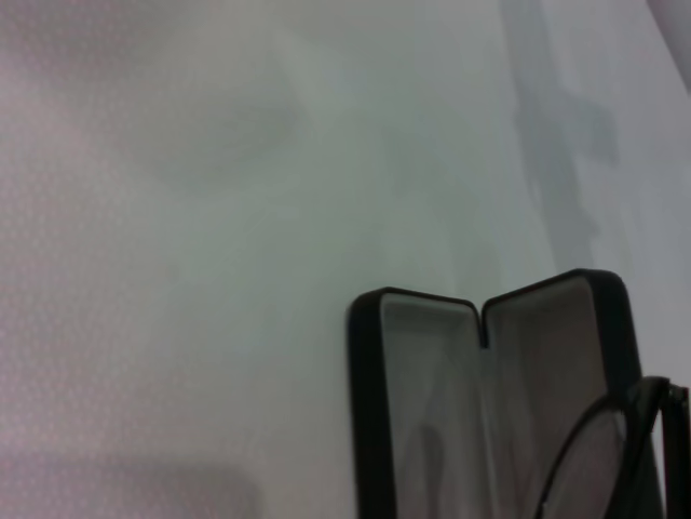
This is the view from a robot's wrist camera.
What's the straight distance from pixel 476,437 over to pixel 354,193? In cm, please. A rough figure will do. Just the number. 11
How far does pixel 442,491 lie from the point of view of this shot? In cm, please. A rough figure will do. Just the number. 24
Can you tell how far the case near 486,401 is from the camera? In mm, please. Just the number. 263
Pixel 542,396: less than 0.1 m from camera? Nope
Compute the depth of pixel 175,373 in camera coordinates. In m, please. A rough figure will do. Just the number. 0.18
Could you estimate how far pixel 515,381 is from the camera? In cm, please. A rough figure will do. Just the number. 25
